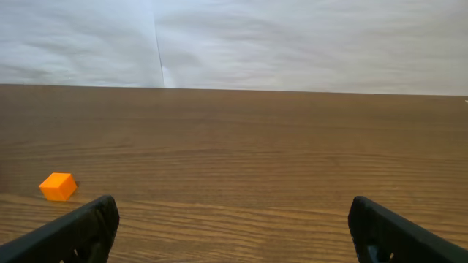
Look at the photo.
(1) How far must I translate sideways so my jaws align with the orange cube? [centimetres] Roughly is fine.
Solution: left by 23 cm
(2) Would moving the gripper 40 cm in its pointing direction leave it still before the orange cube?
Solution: no
